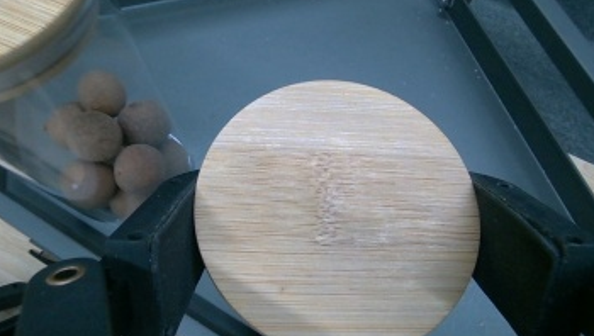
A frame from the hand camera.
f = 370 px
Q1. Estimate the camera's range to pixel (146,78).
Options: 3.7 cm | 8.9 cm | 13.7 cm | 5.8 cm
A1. 13.7 cm

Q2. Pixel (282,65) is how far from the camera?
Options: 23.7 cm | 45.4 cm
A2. 23.7 cm

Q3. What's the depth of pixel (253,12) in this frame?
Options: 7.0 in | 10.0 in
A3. 10.0 in

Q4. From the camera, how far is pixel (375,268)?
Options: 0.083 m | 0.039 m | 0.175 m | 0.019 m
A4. 0.083 m

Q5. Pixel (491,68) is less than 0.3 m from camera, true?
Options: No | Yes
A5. Yes

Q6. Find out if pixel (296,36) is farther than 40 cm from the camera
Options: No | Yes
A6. No

